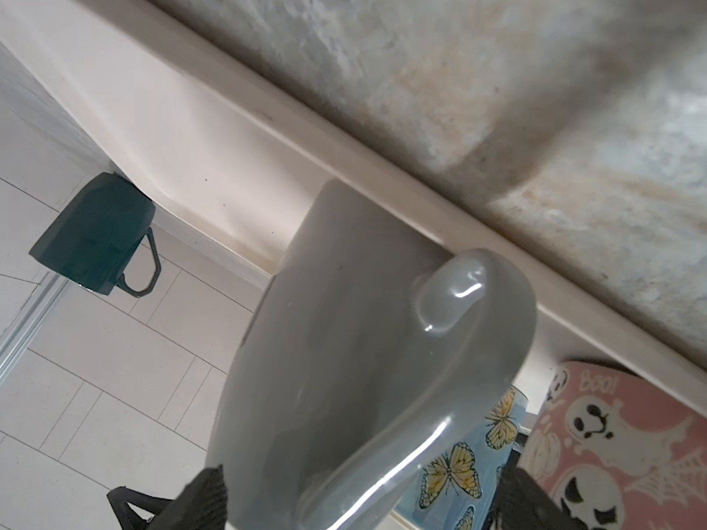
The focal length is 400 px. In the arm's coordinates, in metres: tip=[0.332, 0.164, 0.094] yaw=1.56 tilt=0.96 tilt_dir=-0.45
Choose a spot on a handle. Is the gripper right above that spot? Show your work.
Handle: at (481, 360)
Going straight down, the gripper lands at: (446, 312)
Error right in the picture: about 0.008 m
Error up in the picture: about 0.021 m (measured in the arm's xy plane; from this camera angle, the point appears below the landing spot)
Picture right, in the arm's axes = (cos(yaw), sin(yaw)) = (cos(1.56), sin(1.56)) = (0.011, 1.000)
Picture up, in the arm's axes = (-sin(yaw), cos(yaw)) = (-1.000, 0.011)
Move = error right * picture right + error up * picture up = 0.008 * (0.011, 1.000) + 0.021 * (-1.000, 0.011) = (-0.021, 0.008) m
Goal = tip + move = (0.332, 0.164) + (-0.021, 0.008) = (0.311, 0.172) m
Distance to move = sqrt((-0.021)^2 + 0.008^2) = 0.022 m
Lined up (within 0.02 m)? 0.022 >= 0.02, so no
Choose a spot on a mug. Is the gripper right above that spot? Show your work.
Mug: at (694, 515)
Going straight down, the gripper lands at: (446, 312)
Error right in the picture: about 0.095 m
Error up in the picture: about -0.031 m
Picture right, in the arm's axes = (cos(yaw), sin(yaw)) = (cos(1.56), sin(1.56)) = (0.011, 1.000)
Picture up, in the arm's axes = (-sin(yaw), cos(yaw)) = (-1.000, 0.011)
Move = error right * picture right + error up * picture up = 0.095 * (0.011, 1.000) + (-0.031) * (-1.000, 0.011) = (0.032, 0.095) m
Goal = tip + move = (0.332, 0.164) + (0.032, 0.095) = (0.364, 0.259) m
Distance to move = sqrt(0.032^2 + 0.095^2) = 0.100 m
Lined up (within 0.02 m)? 0.100 >= 0.02, so no
